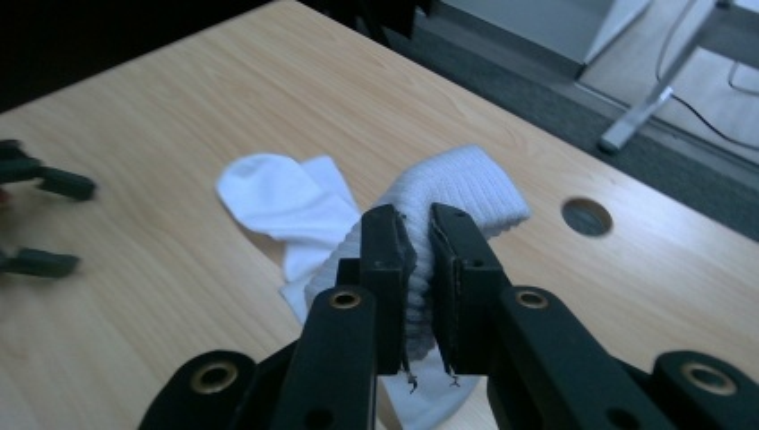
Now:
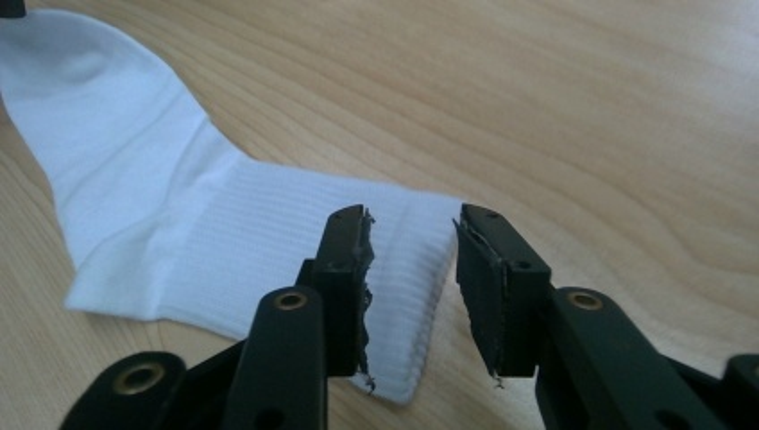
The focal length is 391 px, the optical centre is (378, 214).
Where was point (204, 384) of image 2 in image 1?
on the gripper
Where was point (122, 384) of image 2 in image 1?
on the gripper
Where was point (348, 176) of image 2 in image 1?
out of view
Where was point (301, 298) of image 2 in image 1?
on the gripper
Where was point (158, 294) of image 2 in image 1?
out of view
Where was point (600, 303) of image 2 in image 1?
on the gripper
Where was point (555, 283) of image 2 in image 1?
on the gripper
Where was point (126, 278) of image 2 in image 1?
out of view
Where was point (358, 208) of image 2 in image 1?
on the gripper
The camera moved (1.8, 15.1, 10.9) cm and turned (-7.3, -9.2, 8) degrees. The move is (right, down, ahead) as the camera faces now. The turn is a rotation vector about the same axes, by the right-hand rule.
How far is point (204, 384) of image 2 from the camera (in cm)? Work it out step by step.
Match in image 1: it moves with the camera, so can't triangulate
Depth by eye ≈ 6.0 cm
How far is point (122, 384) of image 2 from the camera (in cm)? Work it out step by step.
Match in image 1: it moves with the camera, so can't triangulate
Depth by eye ≈ 5.4 cm
